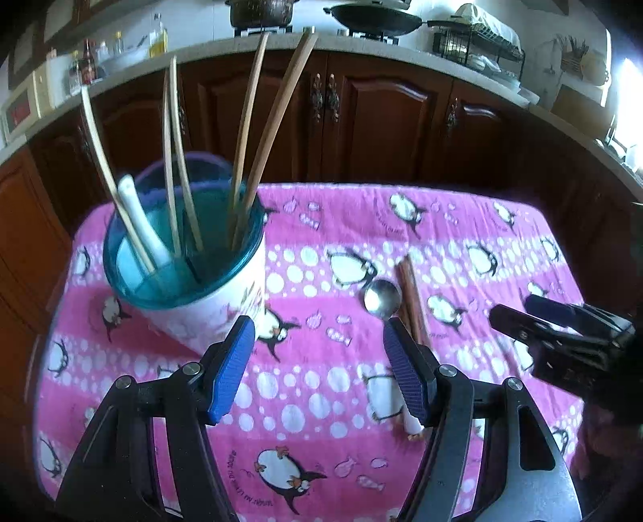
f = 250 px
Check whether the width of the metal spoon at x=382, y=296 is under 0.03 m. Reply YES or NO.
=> NO.
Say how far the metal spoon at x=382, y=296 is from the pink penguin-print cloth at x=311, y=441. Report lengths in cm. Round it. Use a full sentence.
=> The metal spoon at x=382, y=296 and the pink penguin-print cloth at x=311, y=441 sit about 16 cm from each other.
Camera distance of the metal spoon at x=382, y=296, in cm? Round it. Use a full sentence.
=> The metal spoon at x=382, y=296 has a depth from the camera of 26 cm.
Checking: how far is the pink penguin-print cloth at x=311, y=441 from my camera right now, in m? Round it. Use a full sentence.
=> Seen from the camera, the pink penguin-print cloth at x=311, y=441 lies at a depth of 0.16 m.
